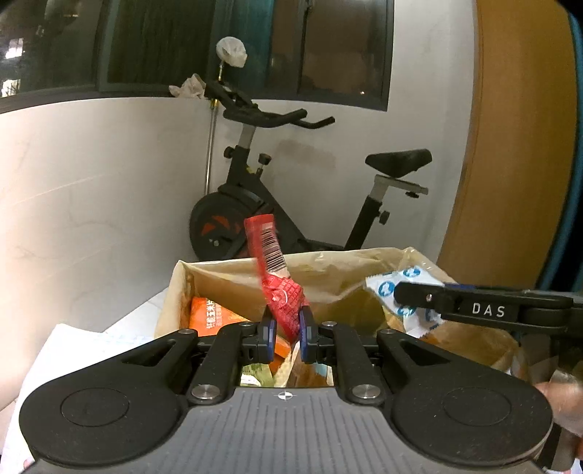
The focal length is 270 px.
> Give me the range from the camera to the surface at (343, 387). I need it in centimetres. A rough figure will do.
6 centimetres
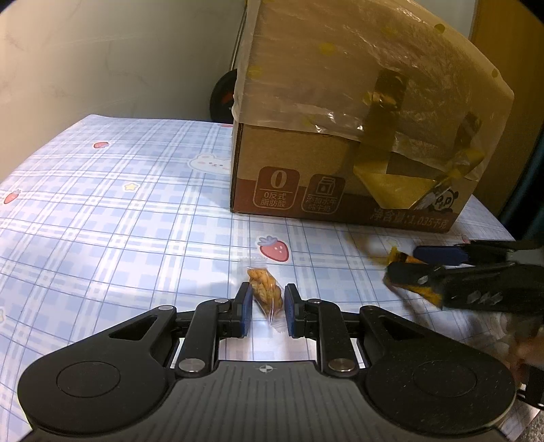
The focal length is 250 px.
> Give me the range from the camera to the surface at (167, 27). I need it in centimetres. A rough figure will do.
75 centimetres
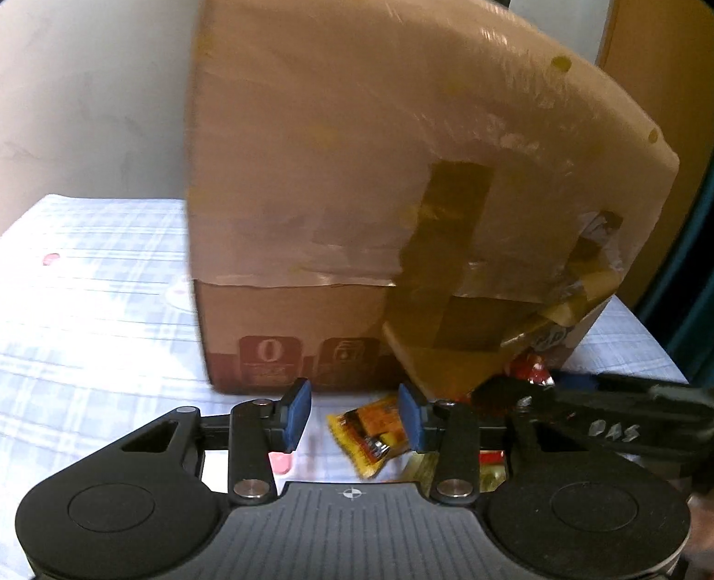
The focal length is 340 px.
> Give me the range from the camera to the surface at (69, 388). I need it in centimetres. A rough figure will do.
17 centimetres
